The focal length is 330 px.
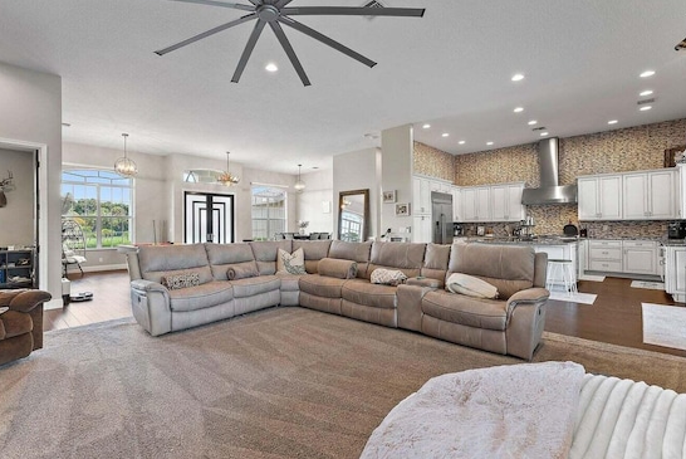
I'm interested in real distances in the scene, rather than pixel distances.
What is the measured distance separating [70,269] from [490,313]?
32.2 feet

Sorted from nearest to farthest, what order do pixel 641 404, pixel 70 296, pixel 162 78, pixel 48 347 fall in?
pixel 641 404 < pixel 48 347 < pixel 162 78 < pixel 70 296

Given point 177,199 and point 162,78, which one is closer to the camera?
point 162,78

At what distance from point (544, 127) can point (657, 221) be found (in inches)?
125

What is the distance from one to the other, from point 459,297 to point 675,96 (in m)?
5.59

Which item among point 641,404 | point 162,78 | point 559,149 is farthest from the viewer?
point 559,149

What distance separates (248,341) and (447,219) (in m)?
6.63

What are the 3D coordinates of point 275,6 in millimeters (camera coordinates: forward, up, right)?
(2259, 1556, -479)

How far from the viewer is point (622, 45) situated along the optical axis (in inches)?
158

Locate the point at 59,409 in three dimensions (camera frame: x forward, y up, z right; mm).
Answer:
(2089, -1207, -1910)

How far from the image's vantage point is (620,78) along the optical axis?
4932 mm

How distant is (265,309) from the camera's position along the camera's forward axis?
463 centimetres

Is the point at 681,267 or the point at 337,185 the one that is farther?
the point at 337,185

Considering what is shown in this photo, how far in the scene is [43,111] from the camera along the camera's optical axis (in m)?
4.33

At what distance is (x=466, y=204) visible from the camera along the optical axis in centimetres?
964

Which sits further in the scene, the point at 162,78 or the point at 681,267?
the point at 681,267

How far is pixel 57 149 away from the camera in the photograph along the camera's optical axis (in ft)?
14.7

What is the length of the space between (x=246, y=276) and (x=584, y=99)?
245 inches

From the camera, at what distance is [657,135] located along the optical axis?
7.48 metres

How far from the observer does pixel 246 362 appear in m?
2.87

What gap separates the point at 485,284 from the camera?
3.63 meters

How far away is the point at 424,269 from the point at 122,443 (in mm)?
3537

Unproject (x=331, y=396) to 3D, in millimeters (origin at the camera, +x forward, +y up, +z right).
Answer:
(2351, -1188, -96)
